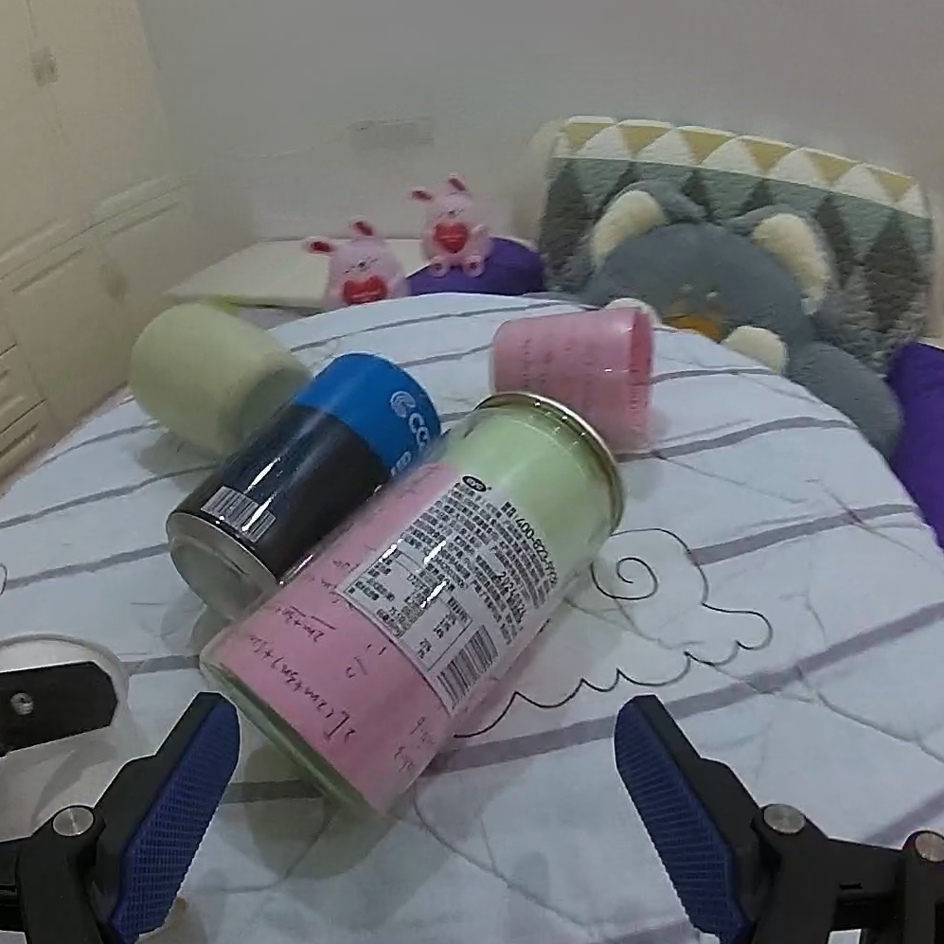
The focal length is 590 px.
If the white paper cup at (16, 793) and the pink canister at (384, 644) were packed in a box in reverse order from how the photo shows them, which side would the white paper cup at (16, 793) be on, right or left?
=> Right.
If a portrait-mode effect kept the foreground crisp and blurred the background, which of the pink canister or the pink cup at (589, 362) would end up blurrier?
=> The pink cup.
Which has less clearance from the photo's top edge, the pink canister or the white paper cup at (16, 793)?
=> The pink canister.
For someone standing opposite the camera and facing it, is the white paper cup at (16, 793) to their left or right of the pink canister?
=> Right.
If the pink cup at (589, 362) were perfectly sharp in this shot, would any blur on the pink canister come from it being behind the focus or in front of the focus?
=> In front of the focus.
